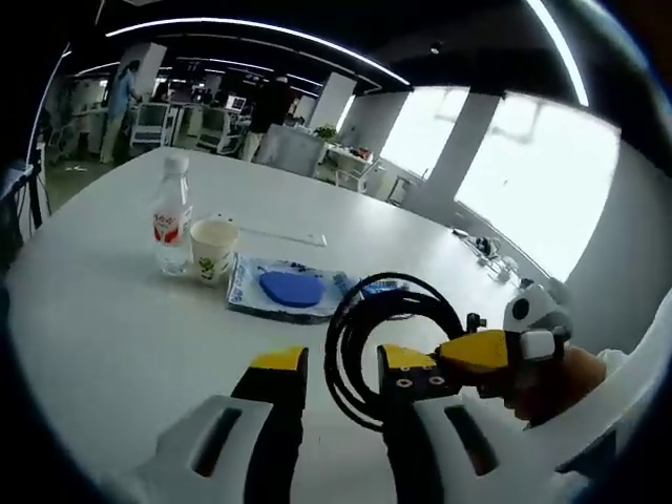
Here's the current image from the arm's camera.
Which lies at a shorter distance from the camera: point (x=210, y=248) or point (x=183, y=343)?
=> point (x=183, y=343)
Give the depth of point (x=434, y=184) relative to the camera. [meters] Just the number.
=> 2.90
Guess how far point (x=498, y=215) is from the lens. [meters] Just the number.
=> 2.01
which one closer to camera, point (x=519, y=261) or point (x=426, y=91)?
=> point (x=519, y=261)
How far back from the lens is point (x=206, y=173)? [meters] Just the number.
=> 0.62
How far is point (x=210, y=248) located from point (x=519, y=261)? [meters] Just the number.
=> 2.41
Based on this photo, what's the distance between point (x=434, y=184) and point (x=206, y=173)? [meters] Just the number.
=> 2.96
